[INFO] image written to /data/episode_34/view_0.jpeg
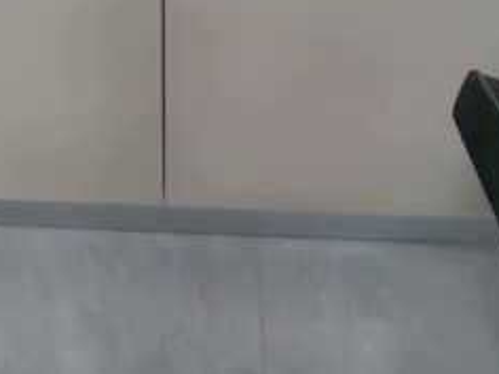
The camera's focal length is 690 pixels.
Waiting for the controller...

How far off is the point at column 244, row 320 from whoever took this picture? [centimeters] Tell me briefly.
I'd estimate 85.8 centimetres.
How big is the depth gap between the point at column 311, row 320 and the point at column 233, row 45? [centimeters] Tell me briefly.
That's about 20.6 centimetres.
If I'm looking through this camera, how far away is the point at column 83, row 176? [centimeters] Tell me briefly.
It's 78.5 centimetres away.
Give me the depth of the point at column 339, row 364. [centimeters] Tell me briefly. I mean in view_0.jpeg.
Roughly 82.9 centimetres.
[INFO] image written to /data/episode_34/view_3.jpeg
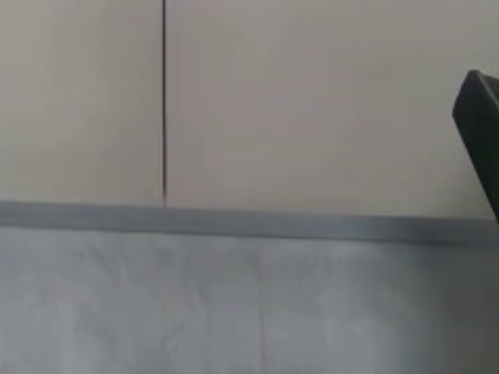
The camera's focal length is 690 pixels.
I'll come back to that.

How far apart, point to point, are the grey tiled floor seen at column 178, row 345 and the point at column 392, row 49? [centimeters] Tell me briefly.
About 41.9 centimetres apart.
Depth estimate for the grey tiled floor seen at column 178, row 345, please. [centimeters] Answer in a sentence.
The camera is 82.7 centimetres from the grey tiled floor seen at column 178, row 345.
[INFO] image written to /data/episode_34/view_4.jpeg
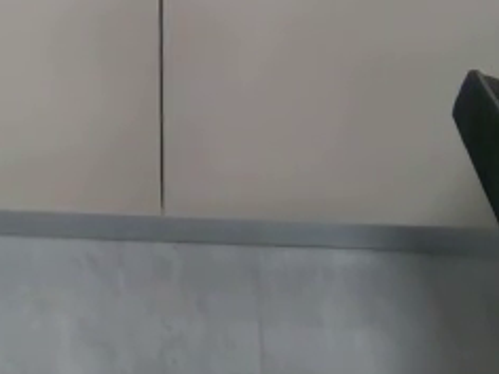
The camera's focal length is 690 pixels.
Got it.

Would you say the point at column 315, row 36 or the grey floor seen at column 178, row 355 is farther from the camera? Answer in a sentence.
I'd go with the grey floor seen at column 178, row 355.
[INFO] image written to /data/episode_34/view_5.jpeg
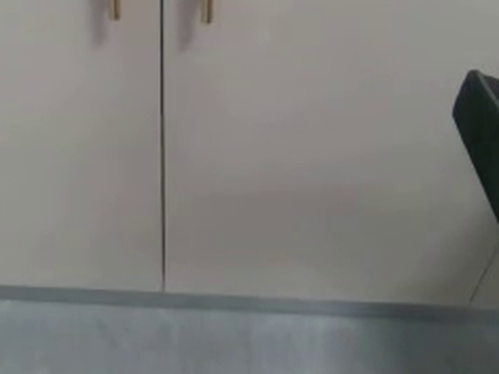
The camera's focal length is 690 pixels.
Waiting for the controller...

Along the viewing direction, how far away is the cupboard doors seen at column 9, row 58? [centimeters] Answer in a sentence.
The cupboard doors seen at column 9, row 58 sit about 63.6 centimetres away.
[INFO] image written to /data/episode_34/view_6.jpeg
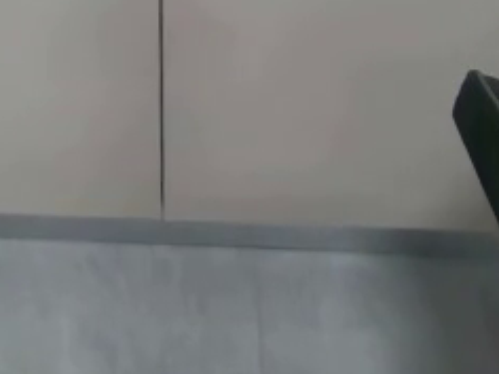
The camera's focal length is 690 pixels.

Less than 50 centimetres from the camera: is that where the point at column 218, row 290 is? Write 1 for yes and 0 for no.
0
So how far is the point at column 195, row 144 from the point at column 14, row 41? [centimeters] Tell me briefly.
Roughly 22.1 centimetres.
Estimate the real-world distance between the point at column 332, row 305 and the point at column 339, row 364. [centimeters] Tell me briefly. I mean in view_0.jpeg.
Approximately 8.0 centimetres.
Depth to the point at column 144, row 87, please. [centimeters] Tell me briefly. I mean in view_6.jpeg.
It's roughly 67.6 centimetres from the lens.
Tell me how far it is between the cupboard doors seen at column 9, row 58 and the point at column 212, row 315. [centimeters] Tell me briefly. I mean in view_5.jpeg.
Just about 54.2 centimetres.
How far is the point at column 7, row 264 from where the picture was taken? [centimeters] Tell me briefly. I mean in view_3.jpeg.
Depth: 87.4 centimetres.
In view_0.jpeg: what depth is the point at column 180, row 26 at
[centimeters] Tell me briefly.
Roughly 64.1 centimetres from the viewpoint.
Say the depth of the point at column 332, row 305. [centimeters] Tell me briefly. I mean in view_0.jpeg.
88.4 centimetres from the camera.
